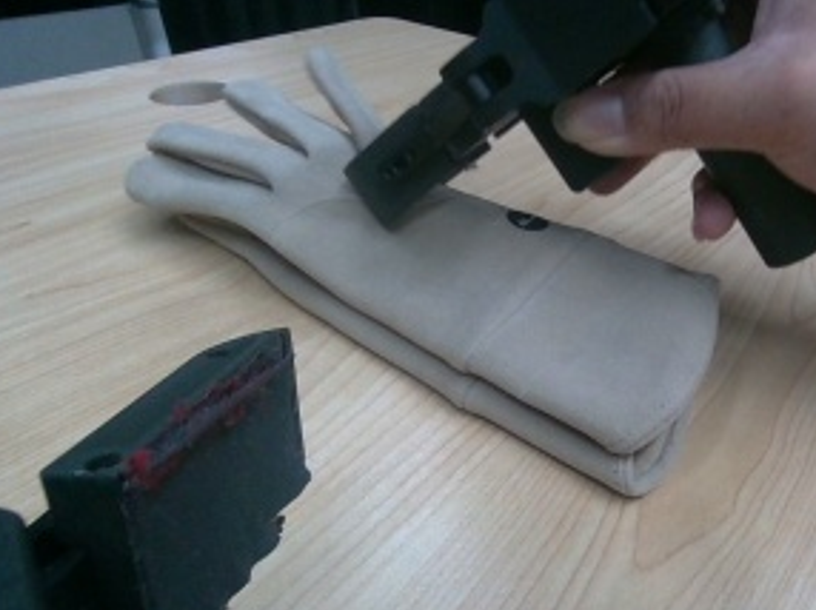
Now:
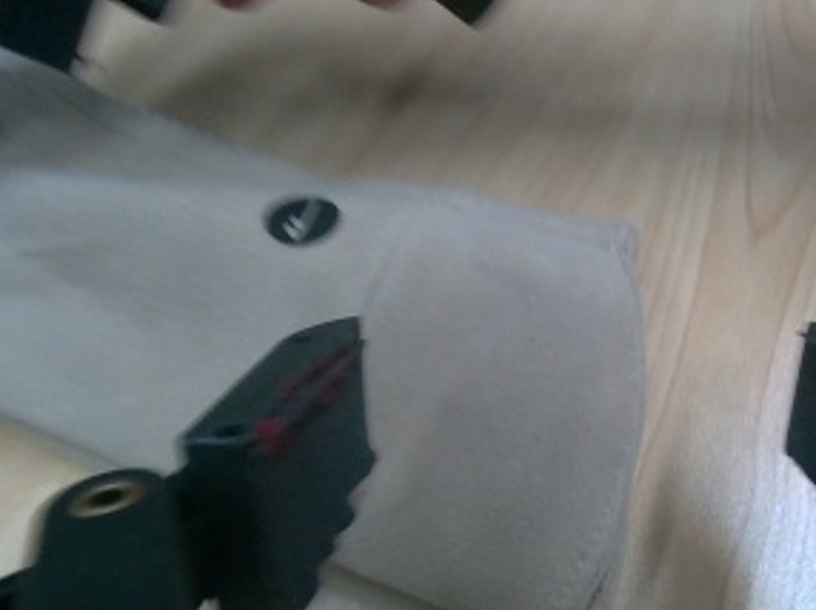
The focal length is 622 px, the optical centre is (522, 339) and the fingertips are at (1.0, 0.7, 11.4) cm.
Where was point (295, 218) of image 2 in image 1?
[524, 219]
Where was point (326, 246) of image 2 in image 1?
[538, 233]
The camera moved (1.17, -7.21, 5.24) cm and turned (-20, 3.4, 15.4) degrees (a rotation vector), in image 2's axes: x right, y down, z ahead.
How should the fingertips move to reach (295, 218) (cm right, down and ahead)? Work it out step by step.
Match in image 1: (524, 219)
Lens distortion: small
With the camera's turn undone = (524, 219) rotated by (20, -3.4, -15.4) degrees = (416, -21)
Shift in y = -21 - 218 = -239 px
Pixels from centre = -21 - 339 = -360 px
Depth = (focal length * move down - pixels from centre * move ahead) / shift = (622 * (-7.21) - (-360) * 5.24) / (-239) = (-4484.62 - (-1886.4)) / (-239) = -2598.22 / (-239) = 10.9 cm
Right of the camera = (x - centre x) * depth / focal length = (295 - 522) * 10.9 / 622 = -4.0 cm
Down from the camera = (y - centre y) * depth / focal length = (218 - 339) * 10.9 / 622 = -2.1 cm
Offset = (right, down, depth) - fingertips = (-4.0, -2.1, 10.9) - (1.0, 0.7, 11.4) = (-5.0, -2.8, -0.5) cm
If I closed now, would that point be between the fingertips? no
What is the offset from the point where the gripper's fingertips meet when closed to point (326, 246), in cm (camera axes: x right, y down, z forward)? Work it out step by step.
Match in image 1: (538, 233)
Lens distortion: small
With the camera's turn undone = (538, 233) rotated by (20, -3.4, -15.4) degrees = (436, -8)
Shift in y = -8 - 246 = -254 px
Pixels from centre = -8 - 339 = -347 px
Depth = (focal length * move down - pixels from centre * move ahead) / shift = (622 * (-7.21) - (-347) * 5.24) / (-254) = (-4484.62 - (-1818.28)) / (-254) = -2666.34 / (-254) = 10.5 cm
Right of the camera = (x - centre x) * depth / focal length = (326 - 522) * 10.5 / 622 = -3.3 cm
Down from the camera = (y - centre y) * depth / focal length = (246 - 339) * 10.5 / 622 = -1.6 cm
Offset = (right, down, depth) - fingertips = (-3.3, -1.6, 10.5) - (1.0, 0.7, 11.4) = (-4.3, -2.3, -0.9) cm
If I closed now, would that point be between the fingertips? no
